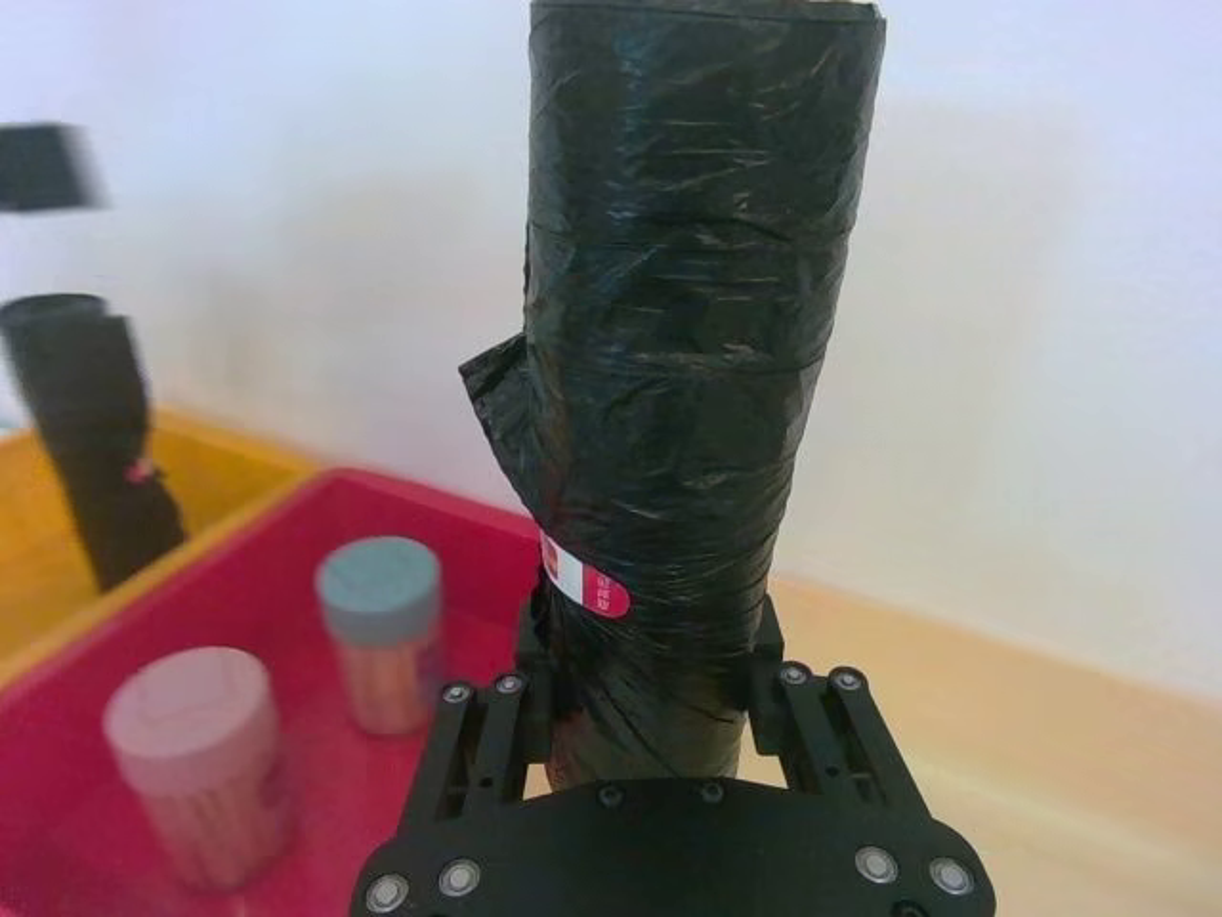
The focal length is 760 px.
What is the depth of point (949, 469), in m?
0.299
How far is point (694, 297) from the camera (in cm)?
10.1
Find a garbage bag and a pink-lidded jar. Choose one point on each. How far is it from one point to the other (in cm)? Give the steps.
Garbage bag: pixel (701, 125), depth ≈ 8.9 cm
Pink-lidded jar: pixel (188, 725), depth ≈ 25.0 cm
Gap across the image ≈ 20.0 cm
Depth gap = 25.0 - 8.9 = 16.1 cm
Total distance = √(gap across the image² + depth gap²) = √(20.0² + 16.1²) = 25.7 cm
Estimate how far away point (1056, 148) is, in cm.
23.9
